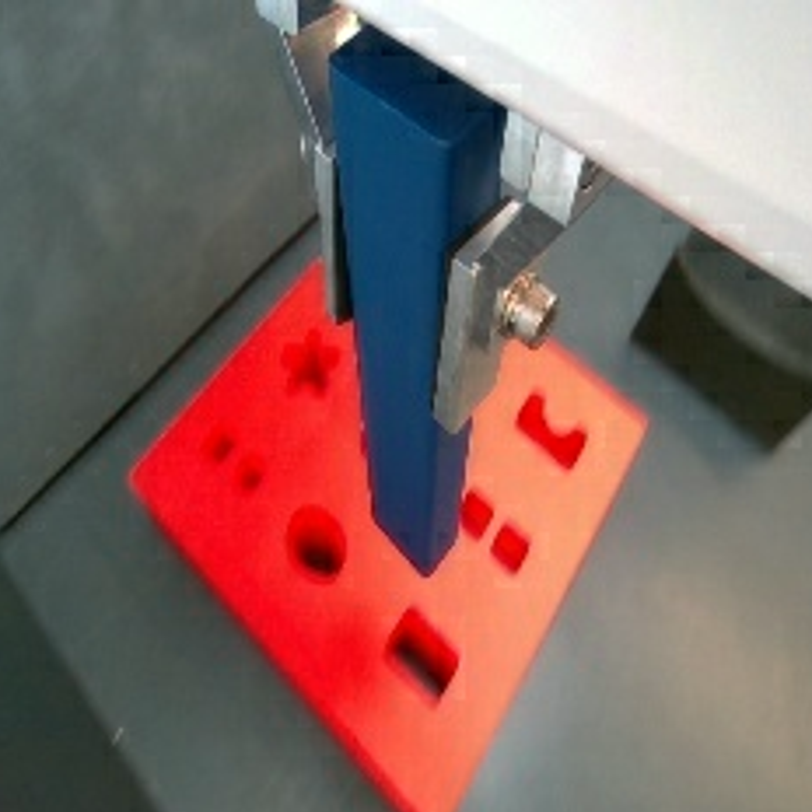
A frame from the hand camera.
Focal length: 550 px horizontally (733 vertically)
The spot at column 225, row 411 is 49 mm above the table.
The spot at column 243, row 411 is 49 mm above the table.
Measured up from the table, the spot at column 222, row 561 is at 49 mm.
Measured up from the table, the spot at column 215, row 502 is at 48 mm.
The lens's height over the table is 341 mm.
